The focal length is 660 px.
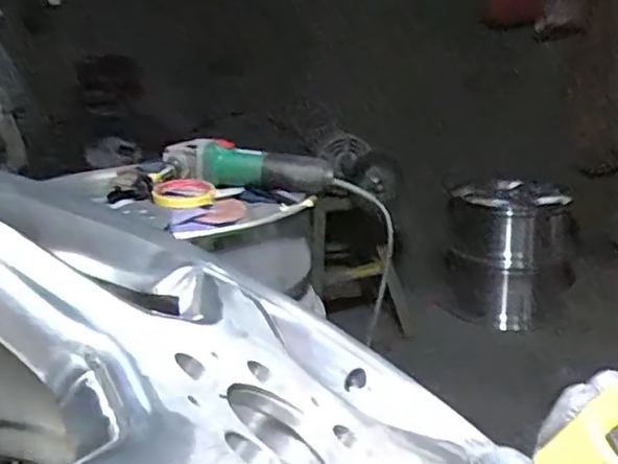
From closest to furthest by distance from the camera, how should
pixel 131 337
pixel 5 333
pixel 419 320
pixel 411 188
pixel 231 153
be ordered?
pixel 5 333 → pixel 131 337 → pixel 231 153 → pixel 411 188 → pixel 419 320

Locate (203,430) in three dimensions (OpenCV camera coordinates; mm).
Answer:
(-47, 87, 293)

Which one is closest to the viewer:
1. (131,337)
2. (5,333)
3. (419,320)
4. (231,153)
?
(5,333)

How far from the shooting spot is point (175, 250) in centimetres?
54.9

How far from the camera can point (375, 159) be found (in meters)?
1.904

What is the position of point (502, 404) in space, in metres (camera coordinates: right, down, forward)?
(0.775, 0.691, 2.654)

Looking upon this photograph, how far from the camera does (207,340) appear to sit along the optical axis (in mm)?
404

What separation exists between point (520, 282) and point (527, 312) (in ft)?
0.357

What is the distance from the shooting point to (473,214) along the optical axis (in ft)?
7.534

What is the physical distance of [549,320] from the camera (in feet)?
8.430

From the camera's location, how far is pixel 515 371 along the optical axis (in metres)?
2.629

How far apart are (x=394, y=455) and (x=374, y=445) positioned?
14 millimetres

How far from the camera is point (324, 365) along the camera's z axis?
57.0cm

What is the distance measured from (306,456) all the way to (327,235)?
5.383ft

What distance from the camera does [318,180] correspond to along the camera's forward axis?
0.966 meters

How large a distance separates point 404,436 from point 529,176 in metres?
2.040

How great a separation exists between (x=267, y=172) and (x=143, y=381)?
27.25 inches

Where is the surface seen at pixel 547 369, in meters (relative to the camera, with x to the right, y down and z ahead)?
(0.957, 0.551, 2.661)

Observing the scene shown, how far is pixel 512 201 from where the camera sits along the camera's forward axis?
7.425 ft

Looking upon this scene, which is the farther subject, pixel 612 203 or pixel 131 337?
pixel 612 203

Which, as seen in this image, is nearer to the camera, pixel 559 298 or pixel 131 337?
pixel 131 337

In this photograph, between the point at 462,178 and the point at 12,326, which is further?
the point at 462,178

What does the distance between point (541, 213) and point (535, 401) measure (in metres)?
0.866
